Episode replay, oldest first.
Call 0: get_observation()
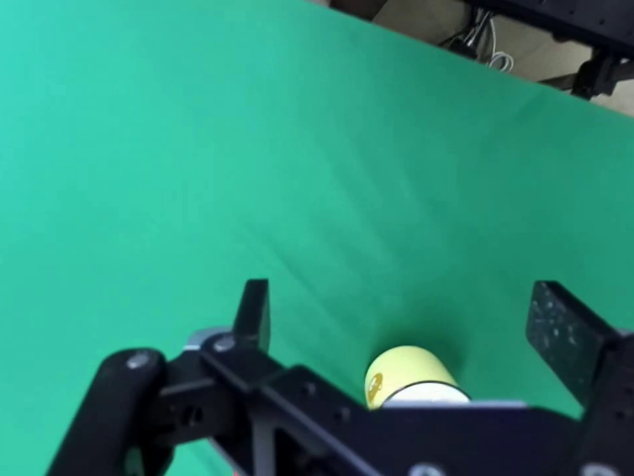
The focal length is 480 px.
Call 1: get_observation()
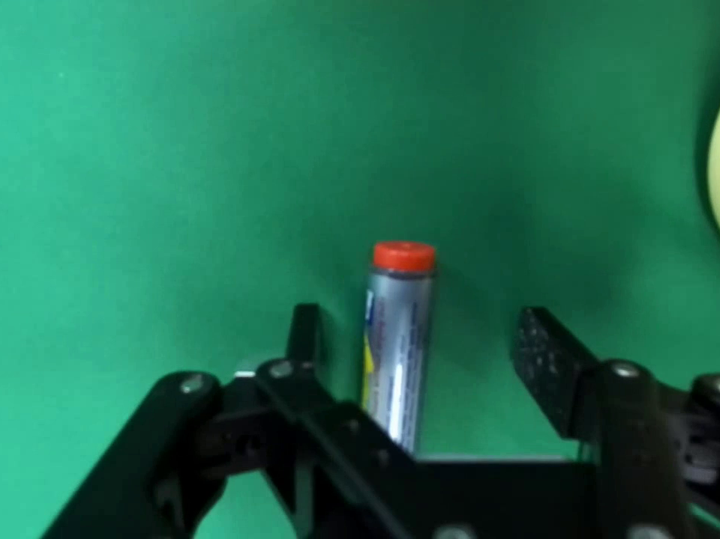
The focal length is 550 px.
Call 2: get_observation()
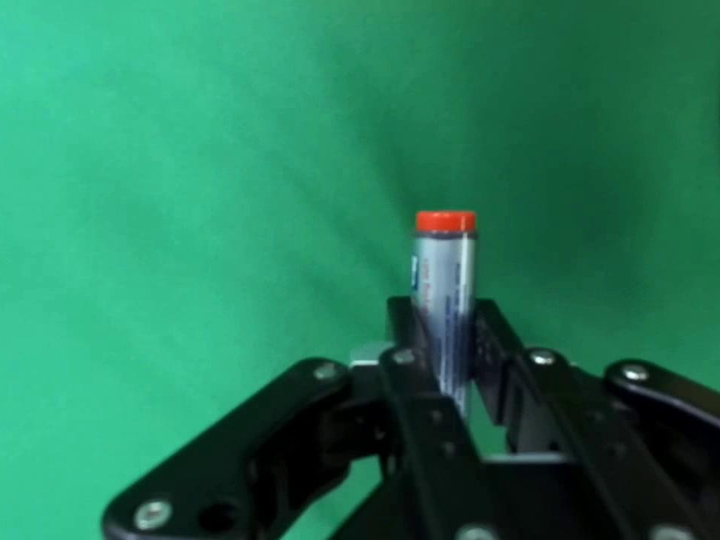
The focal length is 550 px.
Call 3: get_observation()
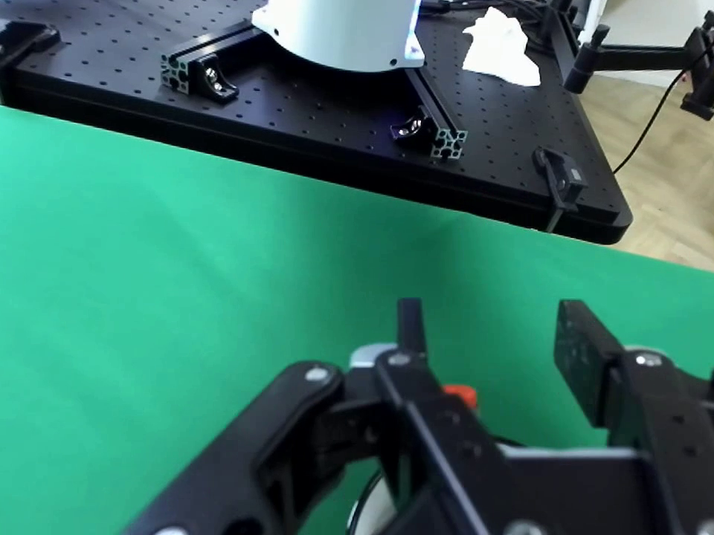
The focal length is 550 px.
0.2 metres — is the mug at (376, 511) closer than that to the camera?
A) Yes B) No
A) Yes

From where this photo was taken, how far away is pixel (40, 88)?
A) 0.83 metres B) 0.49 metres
B) 0.49 metres

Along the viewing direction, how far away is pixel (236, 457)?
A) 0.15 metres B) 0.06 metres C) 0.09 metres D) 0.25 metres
C) 0.09 metres

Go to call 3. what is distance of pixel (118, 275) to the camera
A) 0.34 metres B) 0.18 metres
A) 0.34 metres

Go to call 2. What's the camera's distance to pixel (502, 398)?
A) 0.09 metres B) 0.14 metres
B) 0.14 metres

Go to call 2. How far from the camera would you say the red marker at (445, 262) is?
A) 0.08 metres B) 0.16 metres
B) 0.16 metres

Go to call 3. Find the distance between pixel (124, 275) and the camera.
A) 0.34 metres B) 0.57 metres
A) 0.34 metres

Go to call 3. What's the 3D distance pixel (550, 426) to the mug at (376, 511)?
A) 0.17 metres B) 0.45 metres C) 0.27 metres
A) 0.17 metres

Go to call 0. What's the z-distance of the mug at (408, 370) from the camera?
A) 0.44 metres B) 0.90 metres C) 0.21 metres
A) 0.44 metres

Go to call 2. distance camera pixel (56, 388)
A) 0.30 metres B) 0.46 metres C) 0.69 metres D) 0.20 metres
D) 0.20 metres

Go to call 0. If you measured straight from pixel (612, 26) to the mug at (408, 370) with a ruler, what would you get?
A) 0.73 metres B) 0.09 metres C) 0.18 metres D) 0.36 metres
D) 0.36 metres

